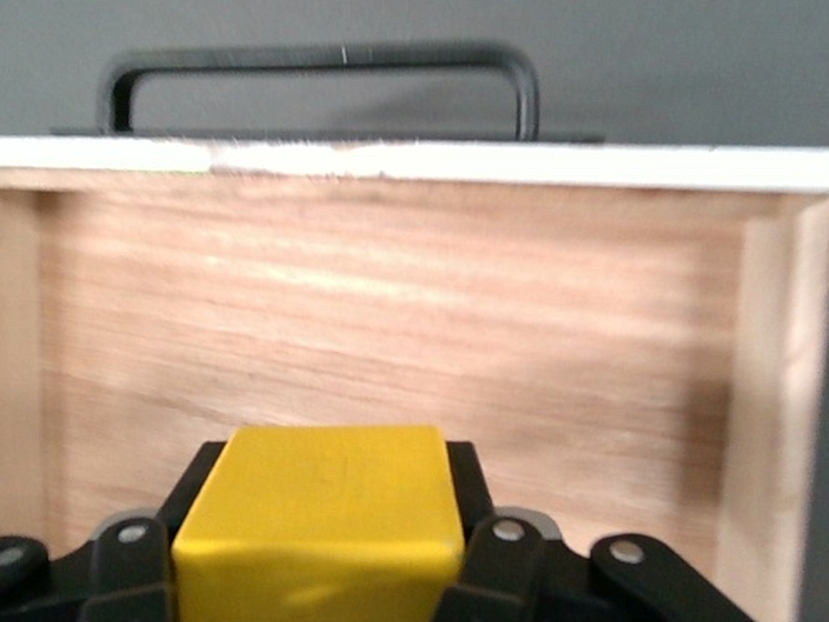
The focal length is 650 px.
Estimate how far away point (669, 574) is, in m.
0.100
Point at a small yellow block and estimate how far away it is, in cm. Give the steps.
Position in the image: (319, 541)
Edges: (174, 540), (462, 540)
Apparent span = 462 − 174 = 288 px
Real span ≈ 4.6 cm
Depth = focal length × real span ÷ apparent span = 650 × 4.6 ÷ 288 = 10.4 cm
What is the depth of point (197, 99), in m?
0.379
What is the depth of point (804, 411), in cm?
19.3
